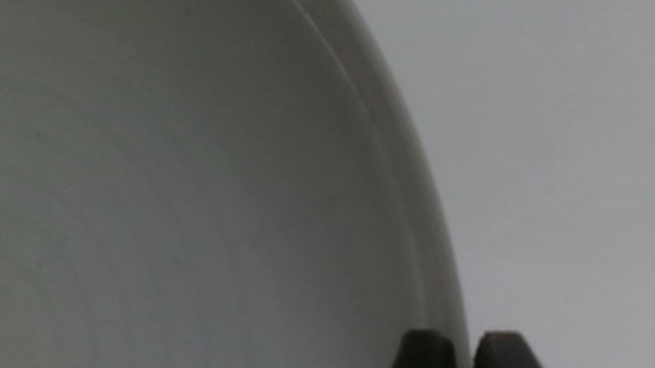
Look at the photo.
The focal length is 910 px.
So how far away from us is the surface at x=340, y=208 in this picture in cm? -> 15.0 cm
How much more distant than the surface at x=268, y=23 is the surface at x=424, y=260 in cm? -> 10.7 cm
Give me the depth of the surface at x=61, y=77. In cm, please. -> 15.6 cm
